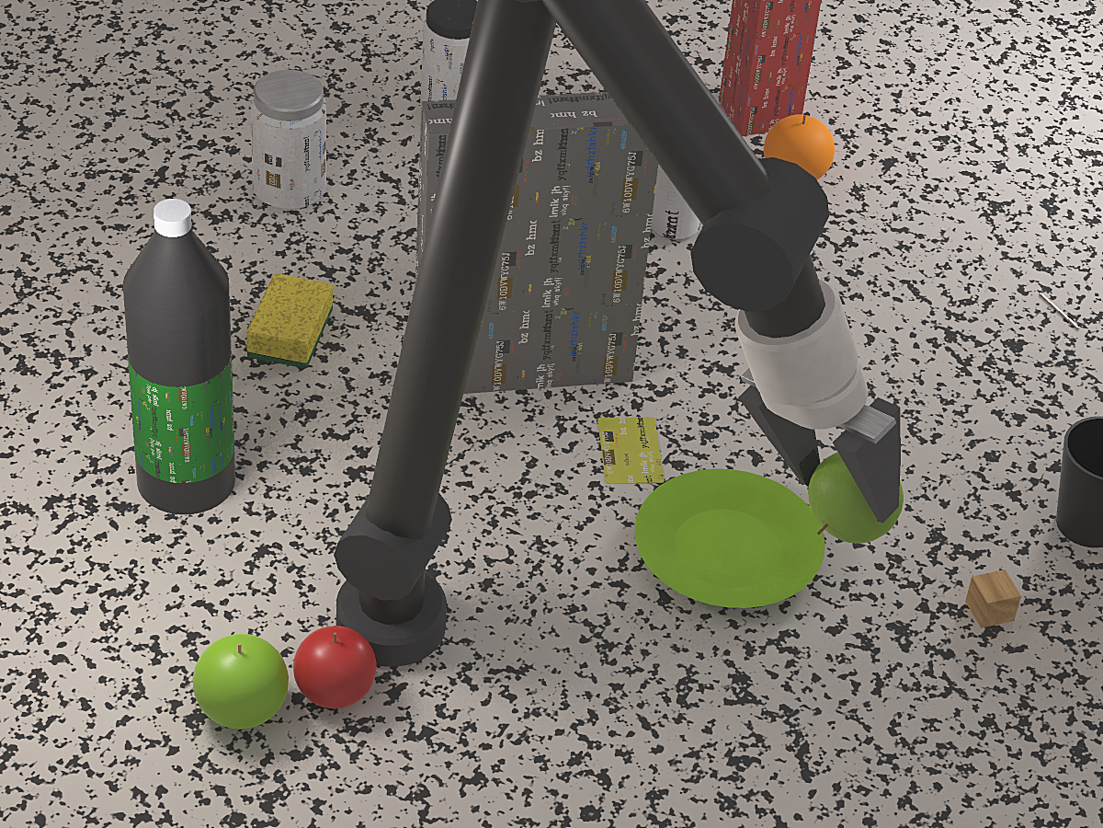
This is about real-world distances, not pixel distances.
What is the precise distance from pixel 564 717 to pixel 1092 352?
0.712 metres

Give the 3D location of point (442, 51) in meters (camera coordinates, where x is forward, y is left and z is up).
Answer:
(2.579, 0.112, 0.373)

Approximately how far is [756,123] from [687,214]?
0.670 ft

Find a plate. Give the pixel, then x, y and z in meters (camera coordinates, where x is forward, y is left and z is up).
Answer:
(729,538), at (2.235, -0.159, -0.111)

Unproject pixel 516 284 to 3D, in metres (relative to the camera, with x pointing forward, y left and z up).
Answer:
(2.270, 0.032, 0.117)

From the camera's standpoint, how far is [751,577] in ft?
7.226

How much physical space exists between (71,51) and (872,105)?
2.858 feet

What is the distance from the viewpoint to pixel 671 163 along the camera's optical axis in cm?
163.3

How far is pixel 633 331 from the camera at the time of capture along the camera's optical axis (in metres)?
2.335

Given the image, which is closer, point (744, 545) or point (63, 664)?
point (63, 664)

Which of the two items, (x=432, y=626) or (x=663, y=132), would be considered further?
(x=432, y=626)

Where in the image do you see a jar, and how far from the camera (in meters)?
(289, 139), 2.466 meters

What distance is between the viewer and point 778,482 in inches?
90.39

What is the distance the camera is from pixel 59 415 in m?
2.299

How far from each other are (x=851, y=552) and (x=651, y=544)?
18.3 cm

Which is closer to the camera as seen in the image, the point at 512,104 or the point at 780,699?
the point at 512,104

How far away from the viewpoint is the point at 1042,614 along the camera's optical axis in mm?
2199

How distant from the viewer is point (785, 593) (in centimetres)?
217.2

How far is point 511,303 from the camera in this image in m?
2.284
